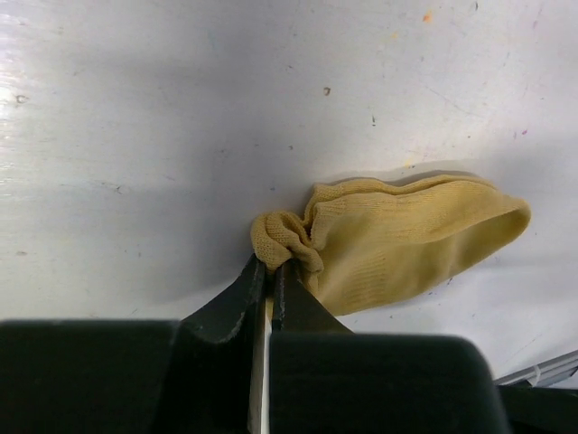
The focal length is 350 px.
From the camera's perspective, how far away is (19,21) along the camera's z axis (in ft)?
0.265

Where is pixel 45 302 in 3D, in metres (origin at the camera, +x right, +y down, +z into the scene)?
(-0.085, 0.029, 0.123)

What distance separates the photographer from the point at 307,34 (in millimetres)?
109

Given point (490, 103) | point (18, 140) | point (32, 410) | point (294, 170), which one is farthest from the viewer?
point (490, 103)

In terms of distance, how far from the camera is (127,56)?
93 mm

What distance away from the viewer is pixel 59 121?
3.72 inches

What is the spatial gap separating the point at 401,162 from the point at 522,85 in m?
0.068

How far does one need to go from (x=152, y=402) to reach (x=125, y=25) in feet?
0.304

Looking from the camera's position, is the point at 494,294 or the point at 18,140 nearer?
the point at 18,140

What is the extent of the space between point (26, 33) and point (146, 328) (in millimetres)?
87

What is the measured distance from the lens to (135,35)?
0.091 meters

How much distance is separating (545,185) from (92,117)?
0.248m

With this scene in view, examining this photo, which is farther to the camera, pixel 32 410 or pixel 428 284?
pixel 428 284

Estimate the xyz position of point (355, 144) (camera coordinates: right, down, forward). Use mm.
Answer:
(27, -30, 140)

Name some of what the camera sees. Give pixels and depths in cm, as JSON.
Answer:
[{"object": "mustard-yellow sock", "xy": [407, 243], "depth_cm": 16.7}]

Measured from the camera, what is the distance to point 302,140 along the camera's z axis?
5.09 inches

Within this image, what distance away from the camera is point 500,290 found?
0.932 ft

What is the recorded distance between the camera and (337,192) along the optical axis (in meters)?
0.143
